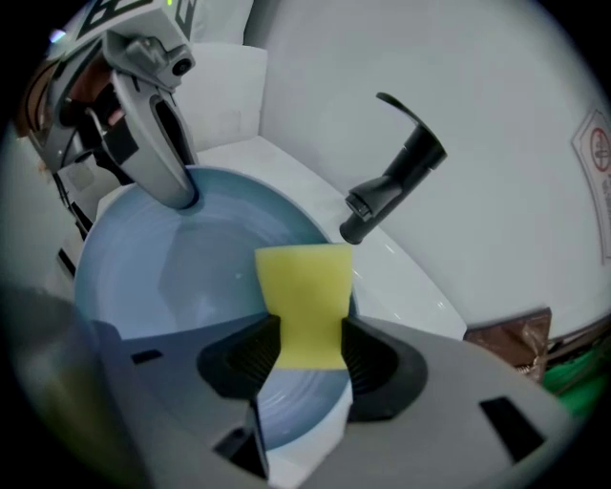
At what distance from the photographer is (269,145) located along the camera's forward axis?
1.050ft

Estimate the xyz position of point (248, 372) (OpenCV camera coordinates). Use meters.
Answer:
(-0.029, 0.060, 0.052)

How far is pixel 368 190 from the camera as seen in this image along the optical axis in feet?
0.331

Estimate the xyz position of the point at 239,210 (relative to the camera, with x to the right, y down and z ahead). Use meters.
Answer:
(-0.056, -0.027, 0.106)

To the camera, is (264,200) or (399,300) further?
(399,300)

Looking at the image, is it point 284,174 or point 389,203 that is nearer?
point 389,203

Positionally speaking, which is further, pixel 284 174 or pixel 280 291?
pixel 284 174

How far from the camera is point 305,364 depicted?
8.9 cm

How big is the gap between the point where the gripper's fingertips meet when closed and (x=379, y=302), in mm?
154

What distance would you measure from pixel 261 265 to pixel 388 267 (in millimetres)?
219

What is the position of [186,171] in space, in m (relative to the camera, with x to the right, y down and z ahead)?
(-0.087, -0.052, 0.078)

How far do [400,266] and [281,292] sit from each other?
233 millimetres

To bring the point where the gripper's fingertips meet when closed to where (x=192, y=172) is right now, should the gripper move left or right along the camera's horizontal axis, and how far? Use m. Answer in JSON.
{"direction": "left", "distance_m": 0.077}

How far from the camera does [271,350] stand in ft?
0.251

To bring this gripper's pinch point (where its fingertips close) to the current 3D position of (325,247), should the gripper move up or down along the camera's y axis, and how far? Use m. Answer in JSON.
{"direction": "up", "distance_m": 0.051}

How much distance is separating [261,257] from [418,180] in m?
0.165

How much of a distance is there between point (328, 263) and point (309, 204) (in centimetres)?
18.8

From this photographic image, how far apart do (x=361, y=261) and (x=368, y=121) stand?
24.6 centimetres

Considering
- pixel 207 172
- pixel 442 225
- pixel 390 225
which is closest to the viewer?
pixel 207 172

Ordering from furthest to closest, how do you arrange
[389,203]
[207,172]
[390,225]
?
[390,225]
[389,203]
[207,172]

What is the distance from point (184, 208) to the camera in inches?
3.70

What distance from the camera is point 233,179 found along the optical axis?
3.60 inches

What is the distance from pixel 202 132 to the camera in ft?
0.771

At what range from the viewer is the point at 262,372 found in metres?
0.064

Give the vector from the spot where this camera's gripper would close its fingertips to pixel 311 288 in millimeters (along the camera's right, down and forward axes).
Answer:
(8, -24, -16)

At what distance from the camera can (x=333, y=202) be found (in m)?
0.270

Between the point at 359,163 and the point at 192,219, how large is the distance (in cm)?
28.4
